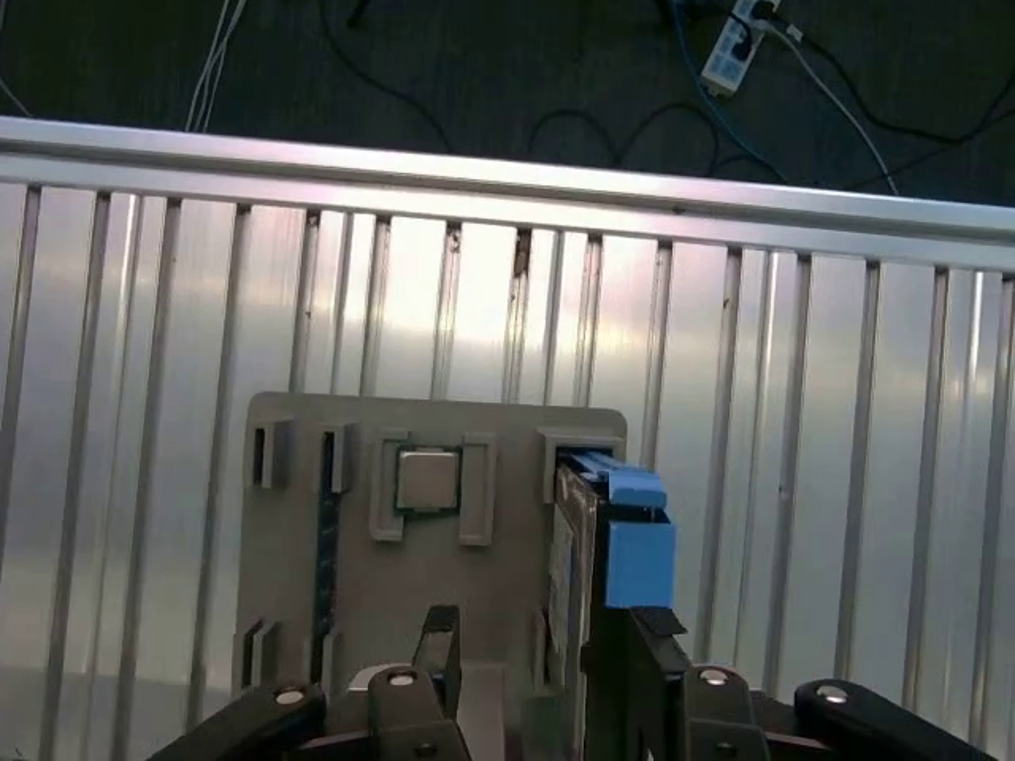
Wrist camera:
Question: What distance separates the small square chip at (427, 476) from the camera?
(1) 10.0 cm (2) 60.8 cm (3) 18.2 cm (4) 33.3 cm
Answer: (4) 33.3 cm

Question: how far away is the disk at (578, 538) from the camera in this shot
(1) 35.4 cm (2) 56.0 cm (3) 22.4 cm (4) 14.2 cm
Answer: (3) 22.4 cm

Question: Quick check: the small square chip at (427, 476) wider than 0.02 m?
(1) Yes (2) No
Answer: (1) Yes

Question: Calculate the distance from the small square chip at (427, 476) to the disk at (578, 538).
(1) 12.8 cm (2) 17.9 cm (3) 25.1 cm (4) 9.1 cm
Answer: (1) 12.8 cm

